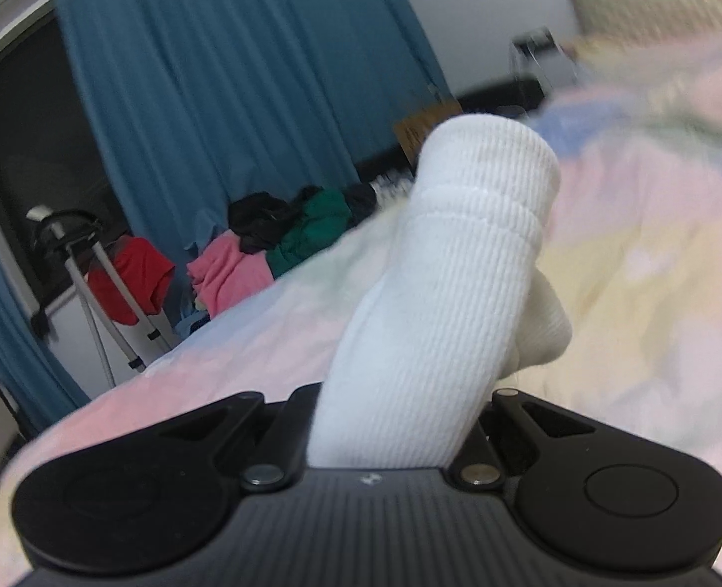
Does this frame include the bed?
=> Yes
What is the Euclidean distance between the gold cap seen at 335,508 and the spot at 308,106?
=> This photo doesn't show any gold cap.
